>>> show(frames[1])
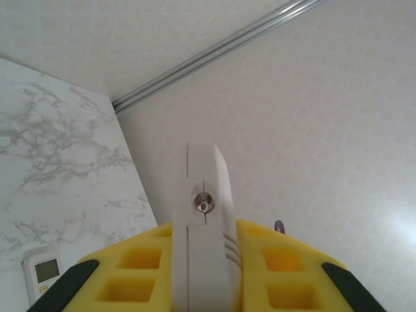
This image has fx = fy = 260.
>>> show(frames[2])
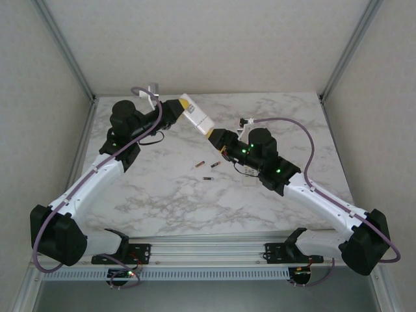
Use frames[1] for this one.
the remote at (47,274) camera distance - 394 millimeters.
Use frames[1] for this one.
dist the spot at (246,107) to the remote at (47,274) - 625 millimeters.
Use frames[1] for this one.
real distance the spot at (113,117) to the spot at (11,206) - 453 millimeters.
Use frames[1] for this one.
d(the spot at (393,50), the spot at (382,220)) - 455 millimeters.
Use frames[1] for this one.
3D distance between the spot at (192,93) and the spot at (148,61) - 169 millimeters.
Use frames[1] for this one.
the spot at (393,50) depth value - 675 millimeters.
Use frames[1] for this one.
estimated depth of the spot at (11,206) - 403 millimeters.
